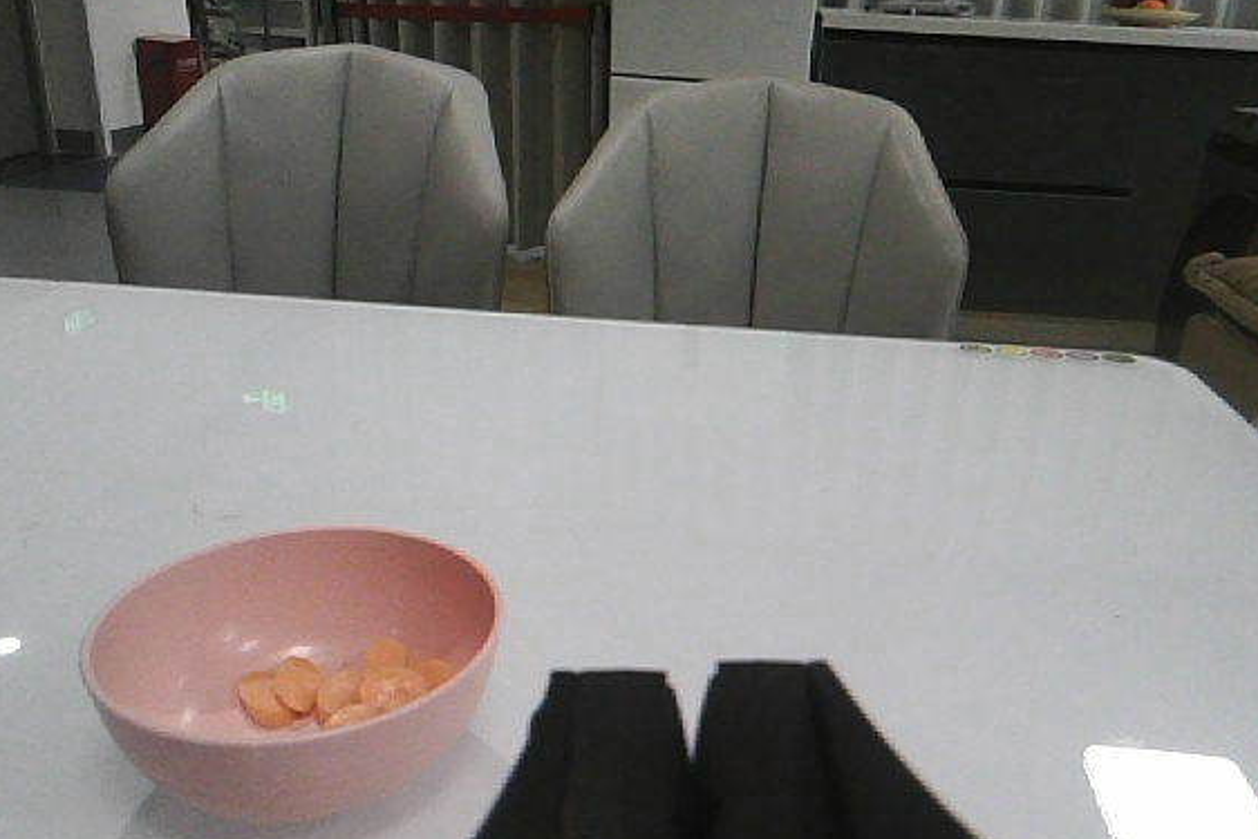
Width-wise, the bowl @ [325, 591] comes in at 12.9 centimeters.
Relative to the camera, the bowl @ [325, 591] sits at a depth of 43.6 centimeters.
